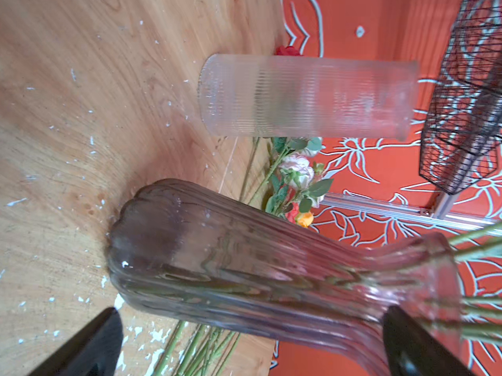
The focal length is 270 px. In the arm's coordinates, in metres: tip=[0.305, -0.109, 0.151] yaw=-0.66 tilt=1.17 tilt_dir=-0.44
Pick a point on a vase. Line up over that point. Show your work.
Vase: at (208, 261)
Spot straight below the gripper: (17, 240)
Gap right in the image: about 0.061 m
Gap up in the image: about -0.028 m
Image right, in the arm's axes = (cos(yaw), sin(yaw)) = (cos(-0.66), sin(-0.66)) = (0.790, -0.613)
Image up, in the arm's axes = (-sin(yaw), cos(yaw)) = (0.613, 0.790)
Move = gap right * image right + gap up * image up = 0.061 * (0.790, -0.613) + (-0.028) * (0.613, 0.790) = (0.031, -0.060) m
Target = tip + move = (0.305, -0.109) + (0.031, -0.060) = (0.336, -0.169) m
Length of the move = sqrt(0.031^2 + (-0.060)^2) = 0.068 m
Lined up before the move (within 0.02 m)? 0.068 >= 0.02, so no
